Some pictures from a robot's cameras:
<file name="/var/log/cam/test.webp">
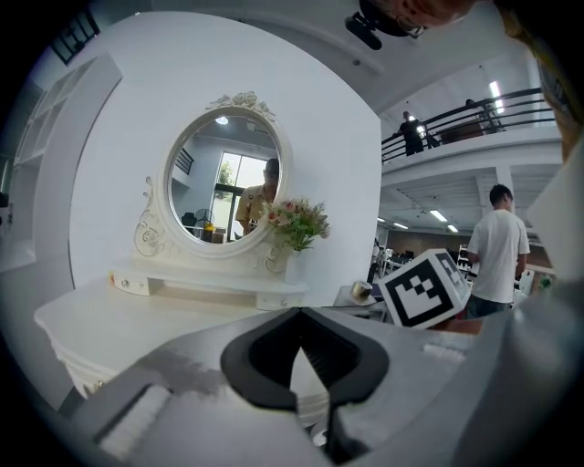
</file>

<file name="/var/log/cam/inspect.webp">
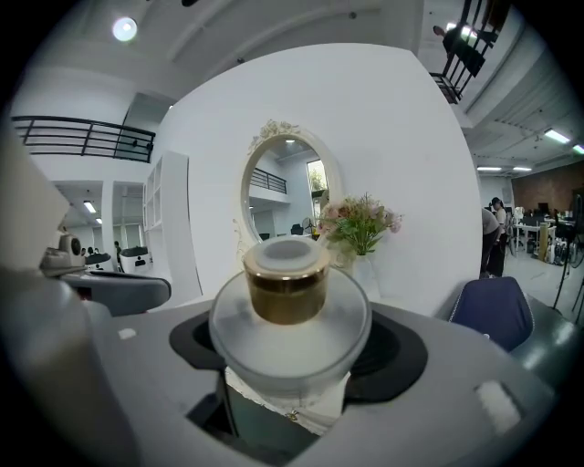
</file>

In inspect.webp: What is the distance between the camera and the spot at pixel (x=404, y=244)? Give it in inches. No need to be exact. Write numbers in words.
seventeen inches
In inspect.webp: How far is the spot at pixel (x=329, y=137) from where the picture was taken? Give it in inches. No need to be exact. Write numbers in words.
nineteen inches
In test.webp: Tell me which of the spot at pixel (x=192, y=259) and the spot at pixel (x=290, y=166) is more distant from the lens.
the spot at pixel (x=290, y=166)
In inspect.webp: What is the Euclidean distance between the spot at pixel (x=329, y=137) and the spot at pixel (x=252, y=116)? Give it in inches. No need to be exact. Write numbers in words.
twenty inches
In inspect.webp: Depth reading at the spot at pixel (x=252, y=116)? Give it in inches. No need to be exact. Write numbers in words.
twenty-five inches
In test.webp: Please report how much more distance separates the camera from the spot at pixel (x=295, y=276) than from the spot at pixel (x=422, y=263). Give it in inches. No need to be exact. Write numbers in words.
fifteen inches
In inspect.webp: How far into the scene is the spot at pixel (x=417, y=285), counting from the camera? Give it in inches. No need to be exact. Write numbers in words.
sixteen inches
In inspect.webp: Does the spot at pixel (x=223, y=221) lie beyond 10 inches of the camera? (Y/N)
Y
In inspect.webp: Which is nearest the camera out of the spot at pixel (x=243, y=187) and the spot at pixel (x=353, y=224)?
the spot at pixel (x=353, y=224)
